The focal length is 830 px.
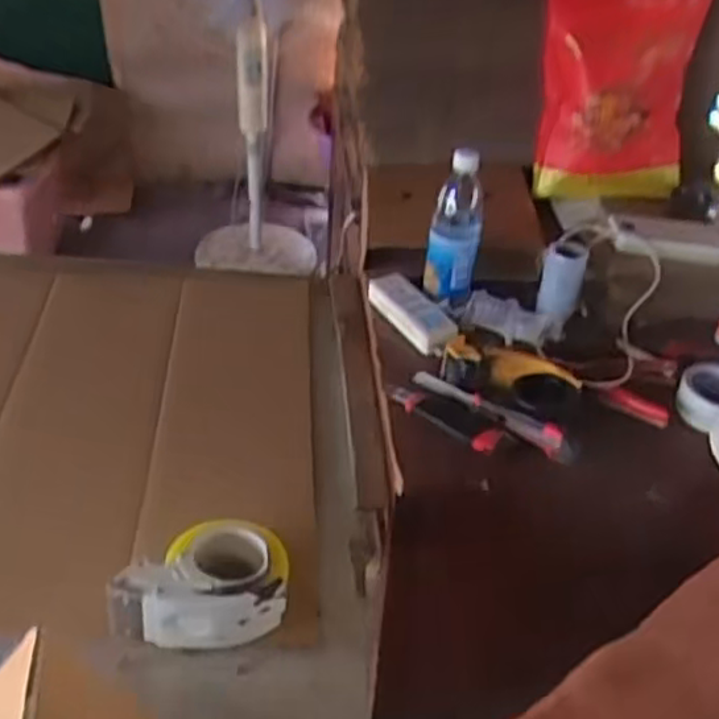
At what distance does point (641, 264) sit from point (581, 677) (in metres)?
0.855

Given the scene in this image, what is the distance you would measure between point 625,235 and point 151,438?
37.12 inches

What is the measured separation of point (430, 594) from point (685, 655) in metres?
0.529

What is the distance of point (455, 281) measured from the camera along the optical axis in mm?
1150

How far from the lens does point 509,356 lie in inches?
40.93

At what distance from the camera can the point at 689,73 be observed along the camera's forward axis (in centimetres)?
117.5

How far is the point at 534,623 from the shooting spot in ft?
3.142

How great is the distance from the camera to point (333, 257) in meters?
1.734

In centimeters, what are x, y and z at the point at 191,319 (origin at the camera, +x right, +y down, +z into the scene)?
(-28.7, -6.8, 140.5)

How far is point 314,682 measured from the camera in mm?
785

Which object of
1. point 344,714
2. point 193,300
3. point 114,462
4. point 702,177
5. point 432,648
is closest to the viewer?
point 344,714

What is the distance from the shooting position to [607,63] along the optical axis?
1.167 meters

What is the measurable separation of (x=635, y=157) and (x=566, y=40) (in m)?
0.218

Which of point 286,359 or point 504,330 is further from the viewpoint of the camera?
point 286,359

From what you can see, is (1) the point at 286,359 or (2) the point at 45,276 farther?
(1) the point at 286,359

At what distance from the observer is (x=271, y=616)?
79.4 centimetres

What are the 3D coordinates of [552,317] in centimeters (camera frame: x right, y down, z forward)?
(26.3, -5.8, 114.0)

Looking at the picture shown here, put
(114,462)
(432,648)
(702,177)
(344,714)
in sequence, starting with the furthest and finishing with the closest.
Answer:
1. (114,462)
2. (702,177)
3. (432,648)
4. (344,714)

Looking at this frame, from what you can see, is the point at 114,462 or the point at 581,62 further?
the point at 114,462

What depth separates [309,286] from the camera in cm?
139.0

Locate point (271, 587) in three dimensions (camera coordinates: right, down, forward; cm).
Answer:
(-8.3, 21.5, 78.0)

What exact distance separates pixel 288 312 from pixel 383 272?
9.90 inches

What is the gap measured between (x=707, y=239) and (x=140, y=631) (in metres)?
0.921
